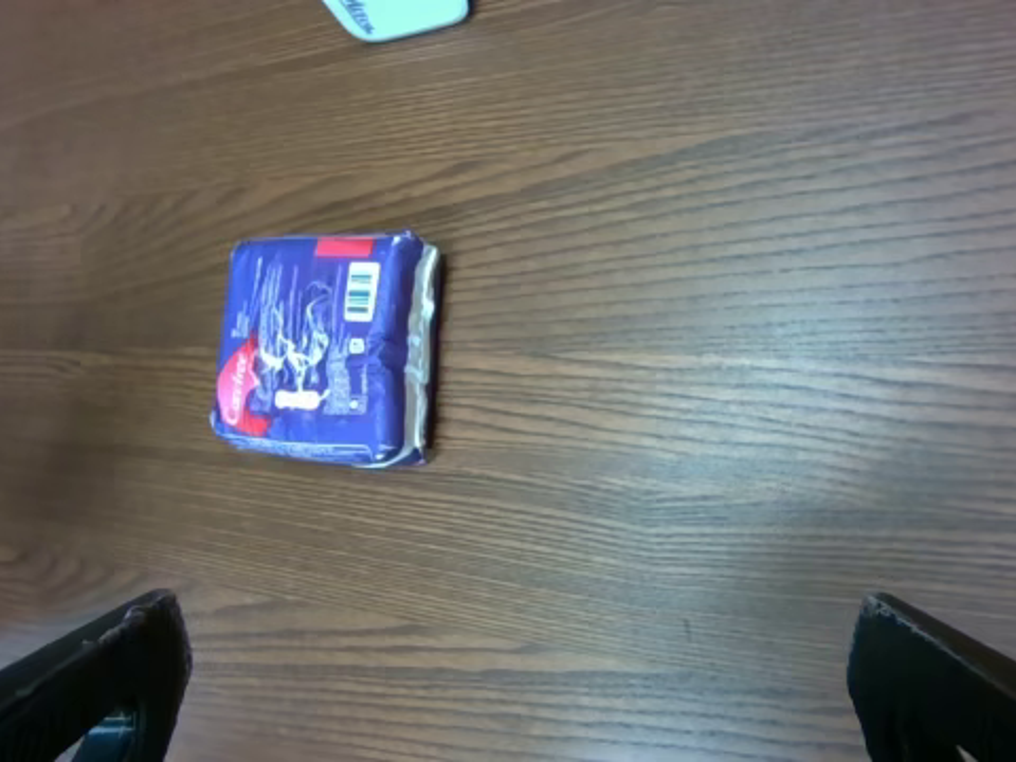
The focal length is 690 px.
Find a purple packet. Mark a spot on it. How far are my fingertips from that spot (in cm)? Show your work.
Where the fingertips would meet: pixel (513, 630), depth: about 9.5 cm
Purple packet: pixel (331, 310), depth: about 38.3 cm
Ahead = object depth - fingertip depth = 38.3 - 9.5 = 28.8 cm
Right of the fingertips: about -10.2 cm
Down from the fingertips: about -7.3 cm
Distance = sqrt(ahead^2 + right^2 + down^2) = sqrt(28.8^2 + (-10.2)^2 + (-7.3)^2) = 31.4 cm
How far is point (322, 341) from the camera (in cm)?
38.4
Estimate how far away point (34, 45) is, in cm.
60.7
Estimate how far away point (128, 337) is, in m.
0.525
